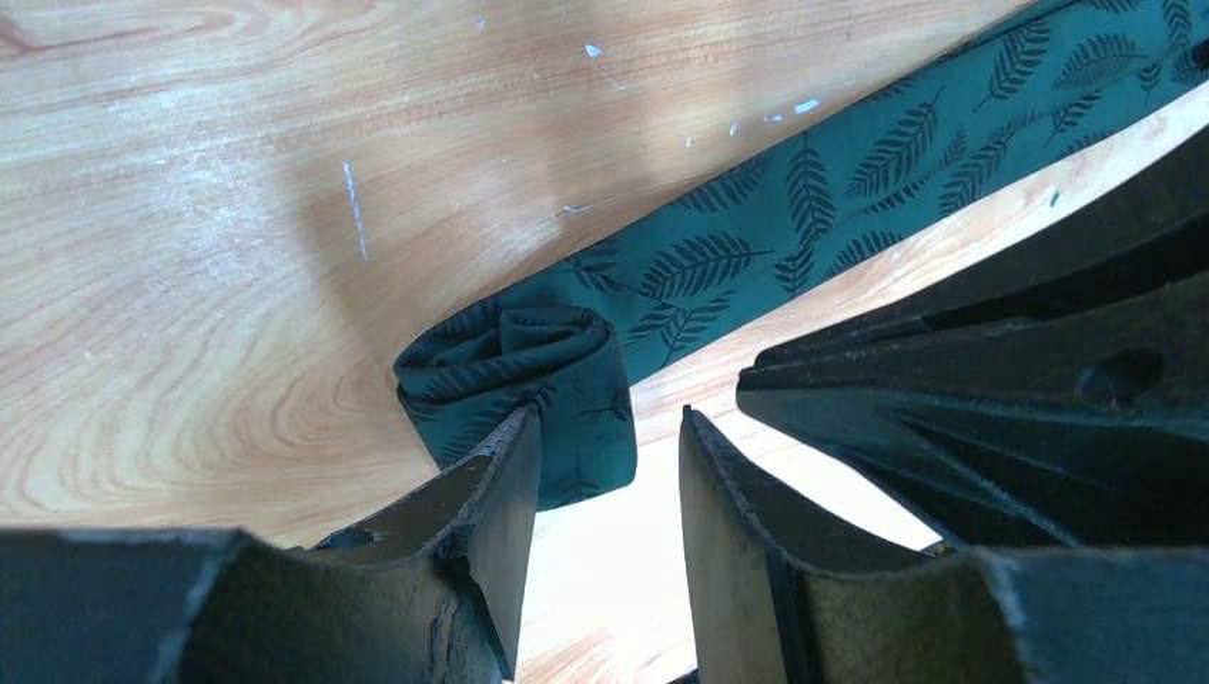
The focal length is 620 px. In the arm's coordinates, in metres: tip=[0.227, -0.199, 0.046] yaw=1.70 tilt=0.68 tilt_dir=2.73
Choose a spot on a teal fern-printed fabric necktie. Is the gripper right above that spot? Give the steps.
Teal fern-printed fabric necktie: pixel (1042, 86)
Spot straight below the gripper: (605, 415)
Offset right in the image: about 0.169 m
Offset up in the image: about 0.085 m
Image right, in the arm's axes = (cos(yaw), sin(yaw)) = (cos(1.70), sin(1.70)) = (-0.129, 0.992)
Image up, in the arm's axes = (-sin(yaw), cos(yaw)) = (-0.992, -0.129)
Move = offset right * image right + offset up * image up = 0.169 * (-0.129, 0.992) + 0.085 * (-0.992, -0.129) = (-0.106, 0.157) m
Goal = tip + move = (0.227, -0.199) + (-0.106, 0.157) = (0.121, -0.042) m
Distance to move = sqrt((-0.106)^2 + 0.157^2) = 0.189 m
Lined up (within 0.02 m)? 0.189 >= 0.02, so no
